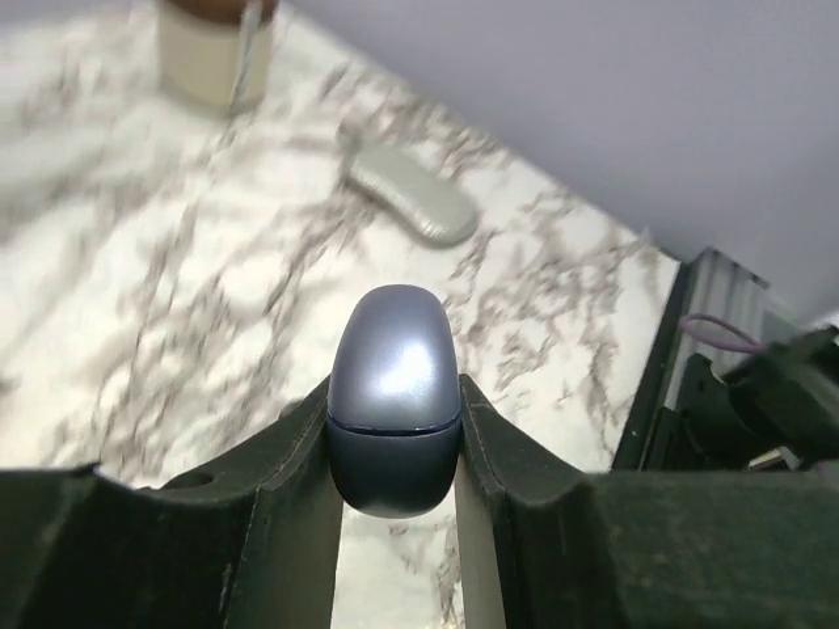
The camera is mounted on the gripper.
Measure the charging case at pixel (391,380) for me, longest side. -> Around 5.5 cm, longest side.
Measure the width of the charging case at pixel (391,380) from the image. -> Around 2.7 cm across.
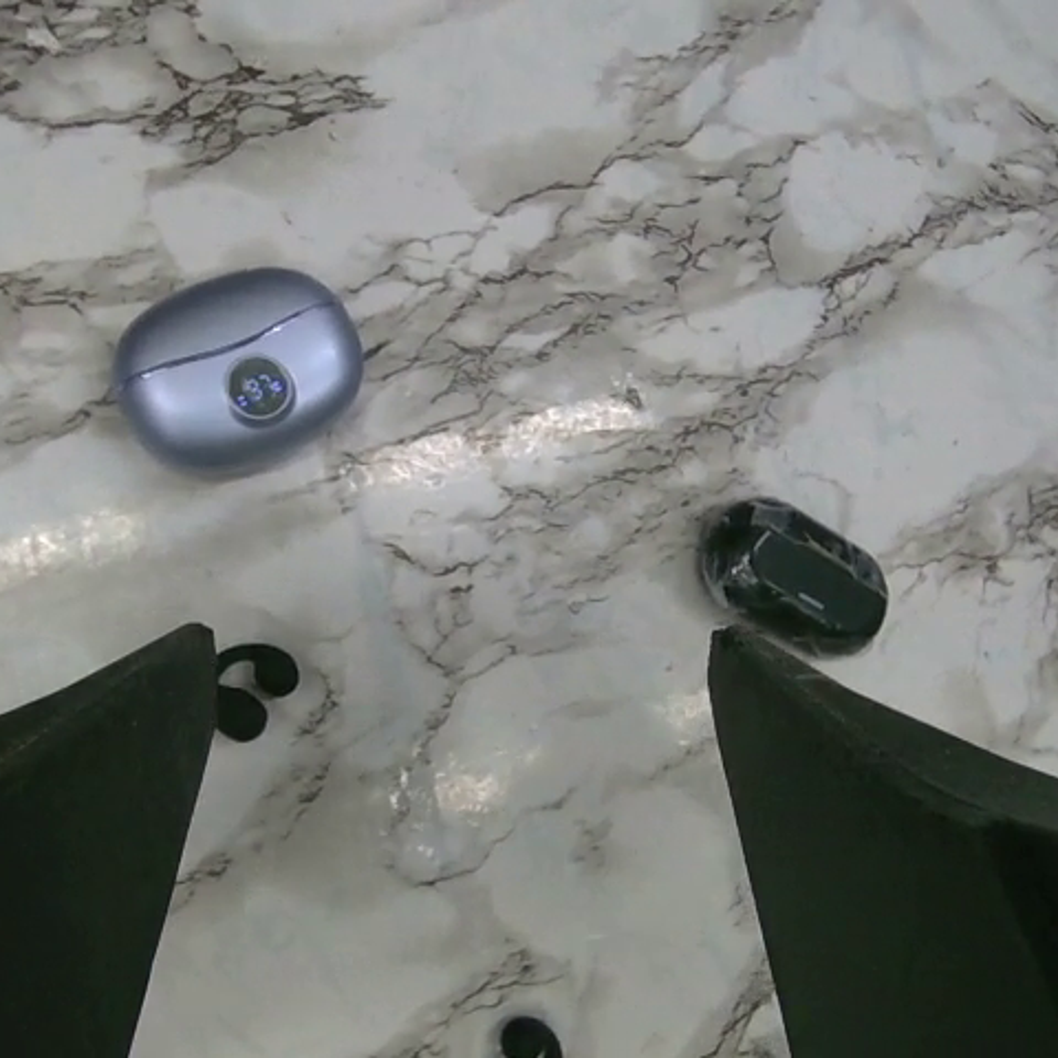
Measure the width of the closed lilac oval case at pixel (241,384) from the image. -> Around 6.1 cm across.
